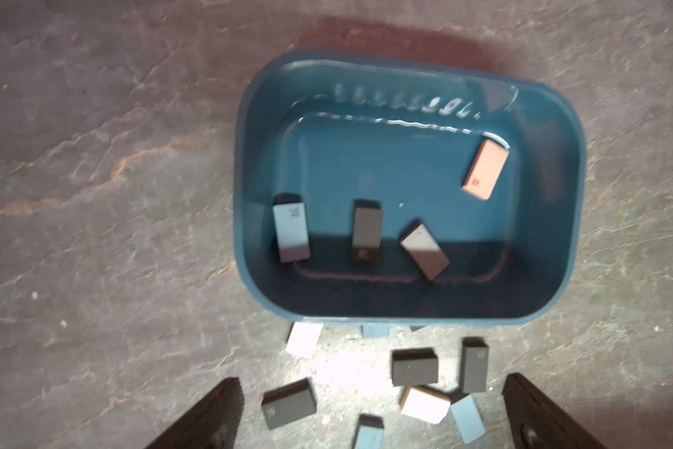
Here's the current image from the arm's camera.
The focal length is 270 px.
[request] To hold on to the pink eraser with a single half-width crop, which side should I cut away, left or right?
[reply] left
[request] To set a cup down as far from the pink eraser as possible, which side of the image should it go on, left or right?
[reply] left
